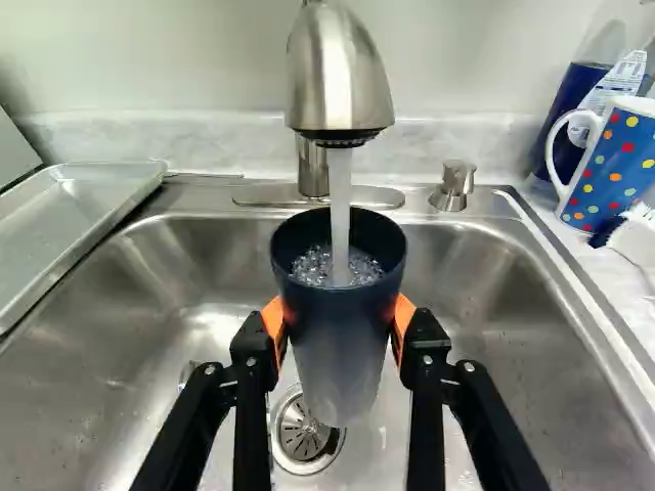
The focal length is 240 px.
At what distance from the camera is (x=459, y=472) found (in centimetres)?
30.9

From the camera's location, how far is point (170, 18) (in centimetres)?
31.7

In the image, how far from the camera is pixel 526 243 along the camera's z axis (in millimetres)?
301

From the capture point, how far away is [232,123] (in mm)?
386

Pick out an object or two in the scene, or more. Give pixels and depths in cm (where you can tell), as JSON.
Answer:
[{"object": "shallow metal tray", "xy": [77, 215], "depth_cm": 35.8}, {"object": "faucet", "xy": [340, 77], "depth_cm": 10.2}, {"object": "dotted blue mug", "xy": [616, 165]}, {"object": "brush", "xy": [629, 235]}, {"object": "dark translucent cup", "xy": [338, 308]}]

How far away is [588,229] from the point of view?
305mm

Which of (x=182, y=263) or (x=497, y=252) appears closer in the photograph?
(x=497, y=252)

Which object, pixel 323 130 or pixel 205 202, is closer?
pixel 323 130

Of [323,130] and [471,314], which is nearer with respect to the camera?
[323,130]

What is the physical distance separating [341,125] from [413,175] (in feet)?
1.158

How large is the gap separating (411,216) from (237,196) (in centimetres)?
26.1

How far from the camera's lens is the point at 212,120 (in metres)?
0.384

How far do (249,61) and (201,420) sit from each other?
17.01 inches

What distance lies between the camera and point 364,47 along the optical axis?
0.106 metres

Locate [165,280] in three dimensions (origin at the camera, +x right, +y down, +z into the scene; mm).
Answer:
(-274, 41, 391)

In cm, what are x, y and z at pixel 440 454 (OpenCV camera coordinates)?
(3.7, 7.0, 8.5)

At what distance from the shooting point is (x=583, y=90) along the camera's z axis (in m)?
0.268

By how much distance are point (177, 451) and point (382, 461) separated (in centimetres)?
33.3
